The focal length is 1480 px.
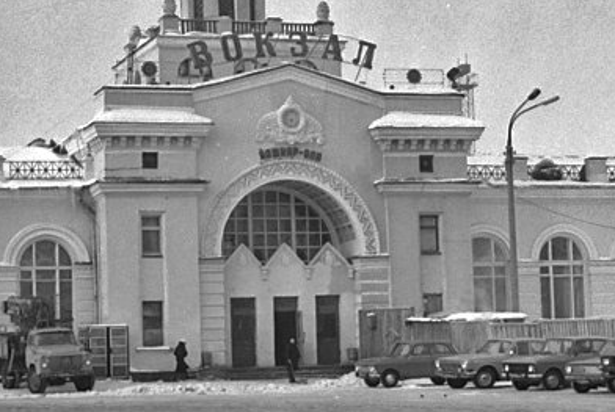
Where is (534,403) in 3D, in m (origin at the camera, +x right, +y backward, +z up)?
(3.99, -26.35, -3.48)

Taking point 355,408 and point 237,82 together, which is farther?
point 237,82

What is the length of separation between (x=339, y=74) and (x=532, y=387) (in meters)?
16.9

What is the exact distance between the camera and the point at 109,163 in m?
43.0

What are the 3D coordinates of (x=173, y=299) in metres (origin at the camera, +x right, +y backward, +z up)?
(-3.91, -43.17, -2.75)

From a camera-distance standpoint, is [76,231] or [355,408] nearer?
[355,408]

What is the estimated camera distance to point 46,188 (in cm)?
4421

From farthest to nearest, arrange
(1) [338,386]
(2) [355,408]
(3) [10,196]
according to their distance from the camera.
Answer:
(3) [10,196], (1) [338,386], (2) [355,408]

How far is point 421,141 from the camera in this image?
151ft

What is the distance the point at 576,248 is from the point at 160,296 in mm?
14729

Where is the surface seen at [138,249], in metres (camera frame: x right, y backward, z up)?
(-4.92, -43.12, -1.28)

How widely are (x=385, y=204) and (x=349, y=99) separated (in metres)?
3.43

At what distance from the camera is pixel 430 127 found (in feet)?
150

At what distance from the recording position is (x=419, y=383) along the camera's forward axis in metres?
37.5

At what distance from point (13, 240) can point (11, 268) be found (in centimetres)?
84

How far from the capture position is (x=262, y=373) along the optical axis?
142 ft

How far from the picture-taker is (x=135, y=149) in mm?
43315

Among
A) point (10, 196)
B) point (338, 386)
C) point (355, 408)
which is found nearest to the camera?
point (355, 408)

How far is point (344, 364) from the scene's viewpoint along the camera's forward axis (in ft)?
148

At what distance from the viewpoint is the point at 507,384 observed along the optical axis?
1443 inches

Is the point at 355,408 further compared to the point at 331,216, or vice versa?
the point at 331,216

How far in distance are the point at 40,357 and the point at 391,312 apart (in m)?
11.7

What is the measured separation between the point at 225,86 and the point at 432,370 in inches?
486
